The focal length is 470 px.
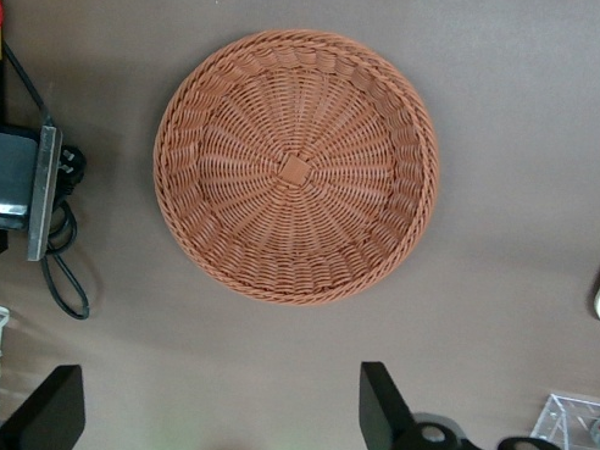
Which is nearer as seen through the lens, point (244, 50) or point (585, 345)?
point (244, 50)

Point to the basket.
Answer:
[296,166]

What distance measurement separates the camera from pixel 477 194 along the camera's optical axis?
1.789 feet

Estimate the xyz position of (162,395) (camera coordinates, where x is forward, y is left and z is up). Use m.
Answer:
(0.671, 0.195, -0.242)

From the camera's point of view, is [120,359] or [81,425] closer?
[81,425]

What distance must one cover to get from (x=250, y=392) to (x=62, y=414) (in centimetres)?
56.4

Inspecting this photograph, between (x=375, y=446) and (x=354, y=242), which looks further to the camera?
(x=354, y=242)

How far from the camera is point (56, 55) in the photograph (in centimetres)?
50.0

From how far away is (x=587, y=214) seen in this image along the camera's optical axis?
55.0cm

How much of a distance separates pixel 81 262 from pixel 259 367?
0.891ft

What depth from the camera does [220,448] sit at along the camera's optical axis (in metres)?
0.70

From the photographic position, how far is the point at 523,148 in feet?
1.72

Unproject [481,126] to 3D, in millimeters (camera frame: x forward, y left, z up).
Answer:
(515, -196, 107)

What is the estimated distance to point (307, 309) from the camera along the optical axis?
0.61 m

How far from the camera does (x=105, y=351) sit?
2.118 ft

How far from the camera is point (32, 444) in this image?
11.2 cm

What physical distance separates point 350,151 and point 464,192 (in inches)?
5.61

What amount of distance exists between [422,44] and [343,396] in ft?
1.52
